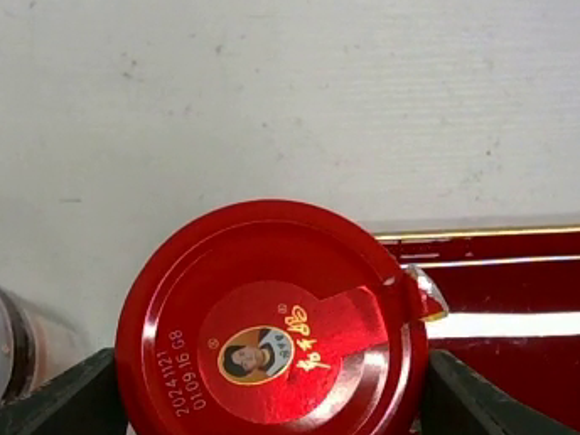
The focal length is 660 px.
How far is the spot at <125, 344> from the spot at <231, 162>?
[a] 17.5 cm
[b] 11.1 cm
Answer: a
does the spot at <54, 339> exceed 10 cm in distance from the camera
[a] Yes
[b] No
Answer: a
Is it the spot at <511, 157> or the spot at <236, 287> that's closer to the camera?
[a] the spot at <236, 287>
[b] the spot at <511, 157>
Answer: a
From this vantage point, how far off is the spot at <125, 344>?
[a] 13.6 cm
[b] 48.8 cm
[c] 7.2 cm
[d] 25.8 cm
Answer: a
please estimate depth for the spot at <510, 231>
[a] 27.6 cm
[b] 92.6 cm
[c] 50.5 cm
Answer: a
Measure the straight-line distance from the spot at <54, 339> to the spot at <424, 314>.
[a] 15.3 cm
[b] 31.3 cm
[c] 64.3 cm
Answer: a
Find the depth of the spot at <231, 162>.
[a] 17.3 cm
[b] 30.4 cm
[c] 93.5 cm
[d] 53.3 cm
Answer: b
